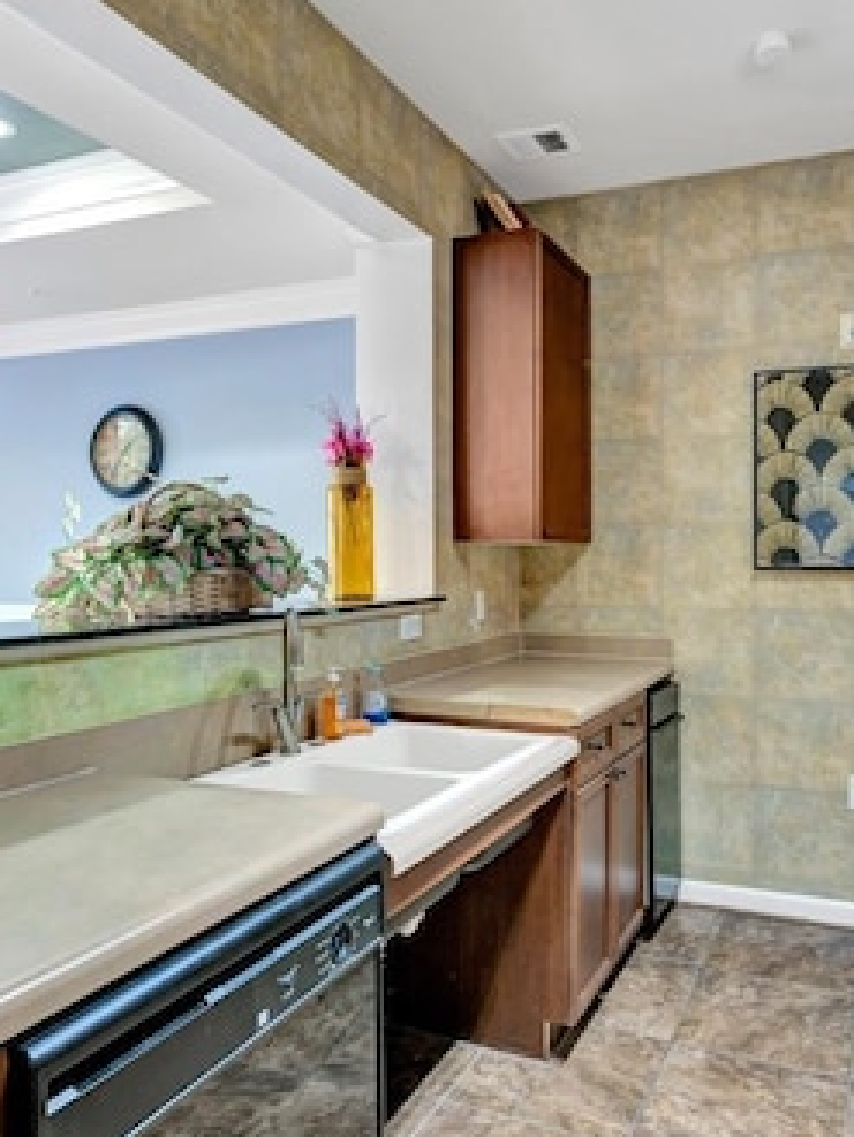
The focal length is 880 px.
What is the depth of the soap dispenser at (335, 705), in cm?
220.9
